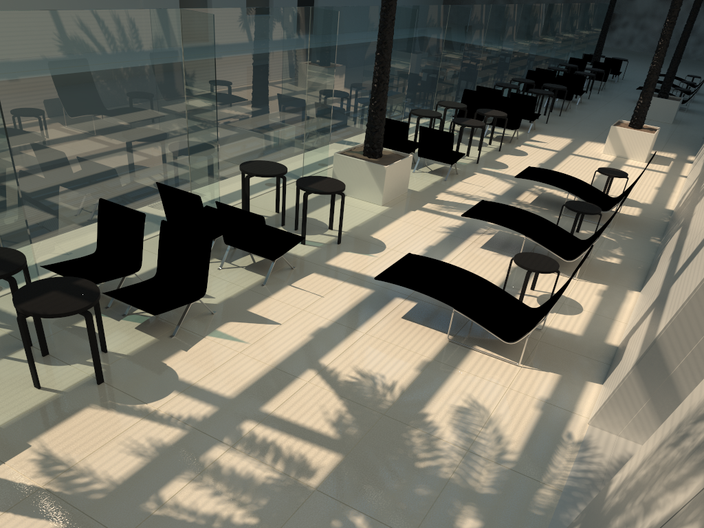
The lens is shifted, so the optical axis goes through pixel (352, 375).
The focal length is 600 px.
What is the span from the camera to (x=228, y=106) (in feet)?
27.7

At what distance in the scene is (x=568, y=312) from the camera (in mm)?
7452

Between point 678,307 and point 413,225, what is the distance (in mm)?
5215

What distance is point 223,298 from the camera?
6.90m

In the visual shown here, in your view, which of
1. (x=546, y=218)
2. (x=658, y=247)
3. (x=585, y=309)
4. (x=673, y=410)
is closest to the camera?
(x=673, y=410)

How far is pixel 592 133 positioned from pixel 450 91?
186 inches

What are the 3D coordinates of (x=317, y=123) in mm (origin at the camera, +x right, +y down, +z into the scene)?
(-585, -4247, 10096)

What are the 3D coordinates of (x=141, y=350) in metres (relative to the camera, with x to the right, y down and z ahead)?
(-2.07, -0.25, 5.90)

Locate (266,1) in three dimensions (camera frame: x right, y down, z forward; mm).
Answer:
(-3750, -16376, 26258)

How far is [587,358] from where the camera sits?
21.6 feet

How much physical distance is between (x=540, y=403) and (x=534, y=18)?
16351 millimetres

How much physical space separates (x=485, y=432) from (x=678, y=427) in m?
2.52

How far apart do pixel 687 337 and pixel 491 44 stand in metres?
14.0

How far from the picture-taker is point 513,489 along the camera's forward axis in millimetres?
4815

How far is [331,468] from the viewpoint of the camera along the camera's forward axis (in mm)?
4807

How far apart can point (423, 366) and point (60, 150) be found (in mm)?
4539

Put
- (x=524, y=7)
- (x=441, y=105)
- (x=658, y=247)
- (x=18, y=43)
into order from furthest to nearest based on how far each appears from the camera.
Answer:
(x=524, y=7), (x=441, y=105), (x=658, y=247), (x=18, y=43)

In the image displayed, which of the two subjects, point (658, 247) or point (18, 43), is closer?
point (18, 43)

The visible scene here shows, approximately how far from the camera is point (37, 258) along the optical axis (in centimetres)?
669

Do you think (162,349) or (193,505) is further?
(162,349)

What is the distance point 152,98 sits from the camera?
727 cm

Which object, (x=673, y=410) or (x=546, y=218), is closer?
(x=673, y=410)

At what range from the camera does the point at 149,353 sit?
5.88 metres
